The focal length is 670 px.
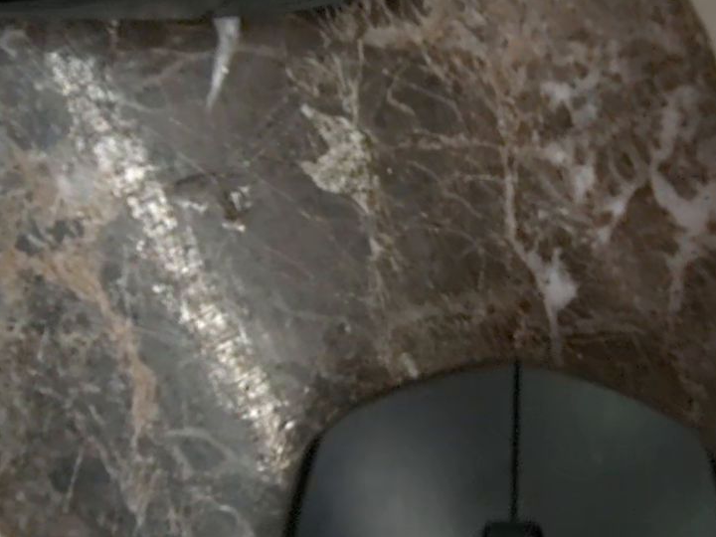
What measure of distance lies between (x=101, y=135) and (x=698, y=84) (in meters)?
0.107

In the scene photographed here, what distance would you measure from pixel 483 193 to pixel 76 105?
0.072 meters

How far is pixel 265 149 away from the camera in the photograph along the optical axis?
12.3cm

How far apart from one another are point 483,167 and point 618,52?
0.031 meters

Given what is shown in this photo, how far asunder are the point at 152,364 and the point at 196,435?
0.014 meters

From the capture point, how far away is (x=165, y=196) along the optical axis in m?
0.126

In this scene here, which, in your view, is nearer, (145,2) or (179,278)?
(145,2)

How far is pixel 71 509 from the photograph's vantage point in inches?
5.25

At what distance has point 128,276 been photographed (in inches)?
5.05

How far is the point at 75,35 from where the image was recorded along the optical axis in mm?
126

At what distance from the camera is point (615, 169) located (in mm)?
116

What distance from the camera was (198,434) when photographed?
0.425 ft

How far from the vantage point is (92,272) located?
0.129 m

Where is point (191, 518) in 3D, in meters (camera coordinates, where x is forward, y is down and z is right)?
(0.131, 0.043, -0.029)

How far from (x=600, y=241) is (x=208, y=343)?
7.3cm

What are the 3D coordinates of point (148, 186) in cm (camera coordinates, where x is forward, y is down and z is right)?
(12.6, -1.3, -3.5)

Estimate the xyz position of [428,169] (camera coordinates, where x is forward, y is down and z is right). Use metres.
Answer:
(0.120, -0.017, 0.013)

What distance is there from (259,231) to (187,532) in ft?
0.175

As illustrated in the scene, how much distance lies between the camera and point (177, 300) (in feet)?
0.419
